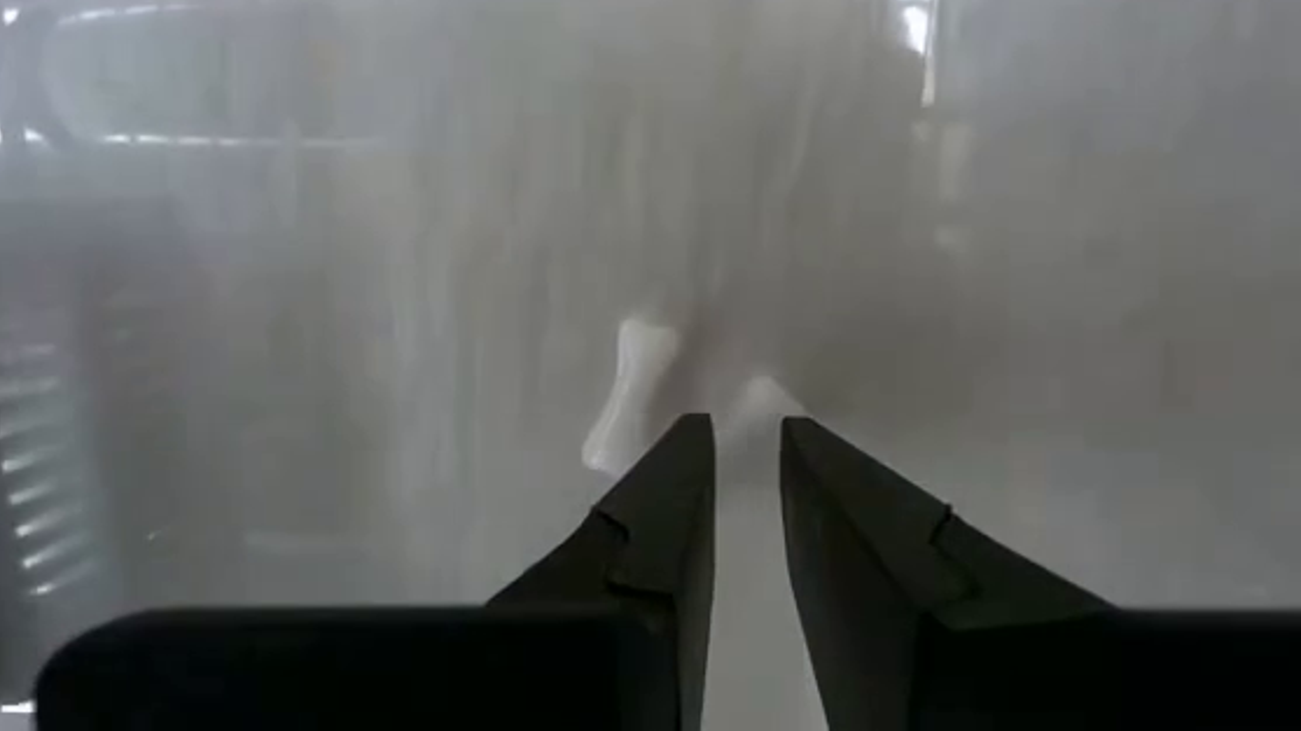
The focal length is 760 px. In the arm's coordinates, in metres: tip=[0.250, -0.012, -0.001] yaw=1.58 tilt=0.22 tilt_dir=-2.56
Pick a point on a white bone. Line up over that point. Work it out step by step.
White bone: pixel (624, 395)
Going straight down, the gripper lands at: (750, 435)
Offset right in the image ≈ -0.020 m
Offset up in the image ≈ 0.005 m
Image right, in the arm's axes = (cos(yaw), sin(yaw)) = (cos(1.58), sin(1.58)) = (-0.009, 1.000)
Image up, in the arm's axes = (-sin(yaw), cos(yaw)) = (-1.000, -0.009)
Move = offset right × image right + offset up × image up = -0.020 × (-0.009, 1.000) + 0.005 × (-1.000, -0.009) = (-0.005, -0.020) m
Target = tip + move = (0.250, -0.012) + (-0.005, -0.020) = (0.245, -0.032) m
Distance to move = √((-0.005)² + (-0.020)²) = 0.021 m
Lined up before moving (within 0.02 m)? 0.021 ≥ 0.02, so no
